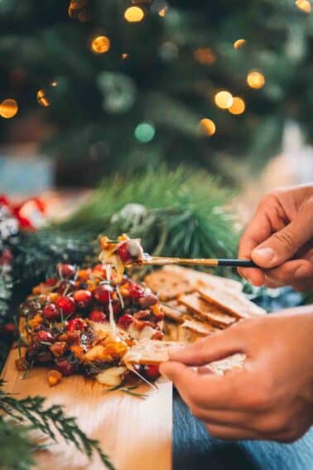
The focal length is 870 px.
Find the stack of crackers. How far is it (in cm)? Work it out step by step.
Position in the image: (198, 302)
Edge pixels: (146, 285), (265, 312)
Span in the image = √((265 - 146)² + (312 - 285)²) = 122 px
Physical span ≈ 10.5 cm
Distance = focal length × physical span / span in the image = 870 × 10.5 / 122 = 74.9 cm
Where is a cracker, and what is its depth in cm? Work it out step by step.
Position in the image: (204, 278)
Edge pixels: (163, 268), (242, 288)
Span in the image = √((242 - 163)² + (288 - 268)²) = 81 px
Physical span ≈ 7.5 cm
Distance = focal length × physical span / span in the image = 870 × 7.5 / 81 = 80.6 cm
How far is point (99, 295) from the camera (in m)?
0.711
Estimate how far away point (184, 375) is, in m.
0.585
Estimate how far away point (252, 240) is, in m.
0.740
